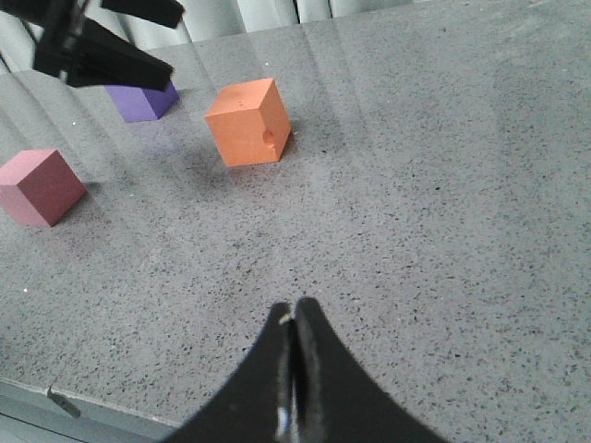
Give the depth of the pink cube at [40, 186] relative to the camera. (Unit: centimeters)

47.0 centimeters

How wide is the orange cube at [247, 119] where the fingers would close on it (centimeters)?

8.3 centimeters

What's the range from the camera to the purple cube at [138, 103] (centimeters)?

61.3 centimeters

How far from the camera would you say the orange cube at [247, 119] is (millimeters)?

429 millimeters

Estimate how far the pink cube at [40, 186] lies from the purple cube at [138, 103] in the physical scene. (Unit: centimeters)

19.4 centimeters

